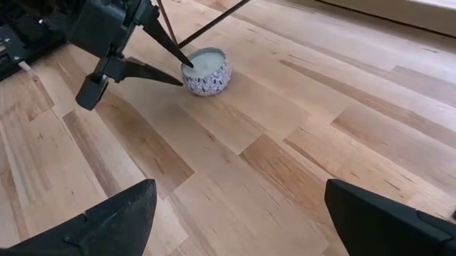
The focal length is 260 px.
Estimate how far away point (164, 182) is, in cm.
27.5
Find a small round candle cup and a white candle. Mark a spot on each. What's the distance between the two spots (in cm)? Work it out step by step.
Small round candle cup: pixel (206, 77), depth ≈ 30.8 cm
White candle: pixel (209, 61), depth ≈ 32.7 cm
Difference in the image plane ≈ 2.5 cm
Depth difference = 32.7 − 30.8 = 1.9 cm
Straight-line distance = √(difference in the image plane² + depth difference²) = √(2.5² + 1.9²) = 3.1 cm
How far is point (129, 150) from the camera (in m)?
0.314
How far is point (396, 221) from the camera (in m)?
0.070
